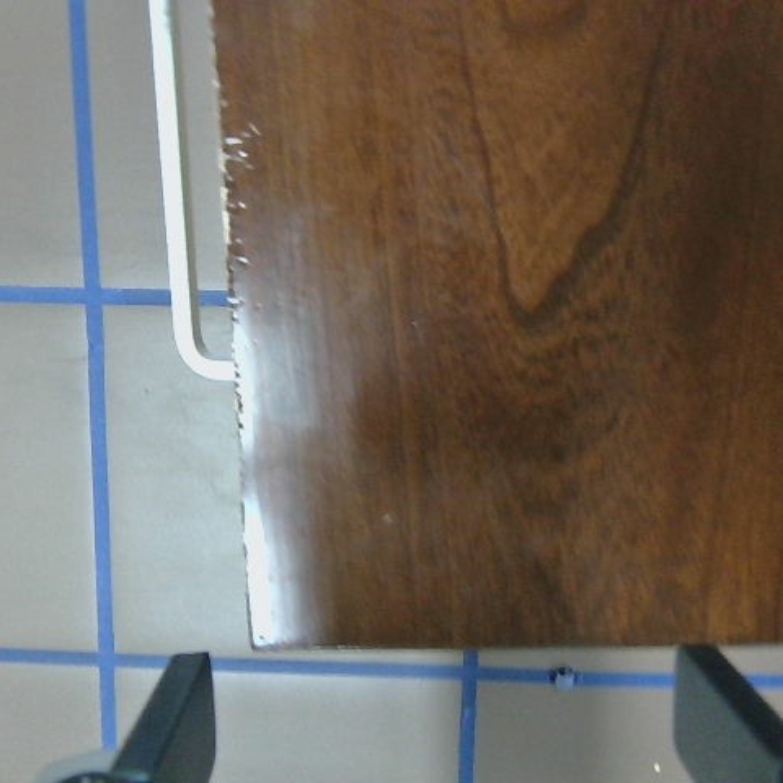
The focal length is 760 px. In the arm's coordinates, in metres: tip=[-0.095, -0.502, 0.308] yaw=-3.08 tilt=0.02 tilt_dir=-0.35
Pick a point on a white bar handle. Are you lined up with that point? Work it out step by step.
White bar handle: at (163, 28)
Going straight down, the gripper lands at: (423, 526)
Offset right in the picture ≈ -0.097 m
Offset up in the picture ≈ 0.187 m
Picture right, in the arm's axes = (cos(yaw), sin(yaw)) = (cos(-3.08), sin(-3.08)) = (-0.998, -0.062)
Picture up, in the arm's axes = (-sin(yaw), cos(yaw)) = (0.062, -0.998)
Move = offset right × picture right + offset up × picture up = -0.097 × (-0.998, -0.062) + 0.187 × (0.062, -0.998) = (0.108, -0.181) m
Goal = tip + move = (-0.095, -0.502) + (0.108, -0.181) = (0.013, -0.683) m
Distance to move = √(0.108² + (-0.181)²) = 0.211 m
Lined up (within 0.02 m)? 0.211 ≥ 0.02, so no
